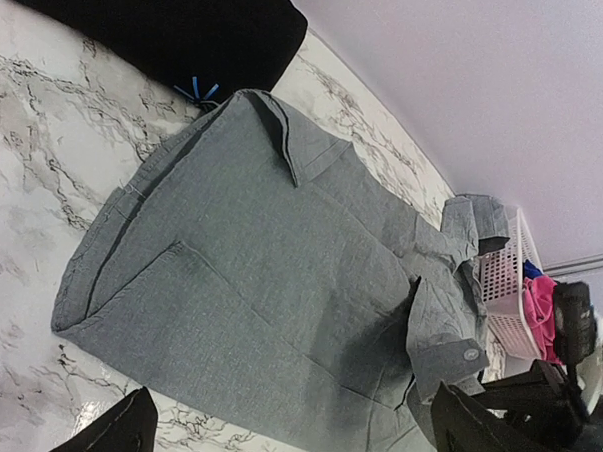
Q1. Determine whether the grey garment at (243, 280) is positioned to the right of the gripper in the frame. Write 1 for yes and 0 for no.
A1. 0

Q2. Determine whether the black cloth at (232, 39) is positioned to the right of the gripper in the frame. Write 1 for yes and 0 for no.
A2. 0

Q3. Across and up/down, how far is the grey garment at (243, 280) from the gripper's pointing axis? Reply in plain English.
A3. Aligning the claw with the grey garment at (243, 280) in the gripper's frame takes 0.042 m left and 0.063 m down.

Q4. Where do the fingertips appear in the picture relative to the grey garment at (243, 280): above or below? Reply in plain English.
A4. In the picture, the fingertips are below the grey garment at (243, 280).

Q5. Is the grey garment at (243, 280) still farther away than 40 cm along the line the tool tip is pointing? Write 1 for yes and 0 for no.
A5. 0

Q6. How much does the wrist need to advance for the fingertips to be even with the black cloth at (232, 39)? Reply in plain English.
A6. Only counting the approach direction, the black cloth at (232, 39) is forward of the fingertip plane by 0.287 m.

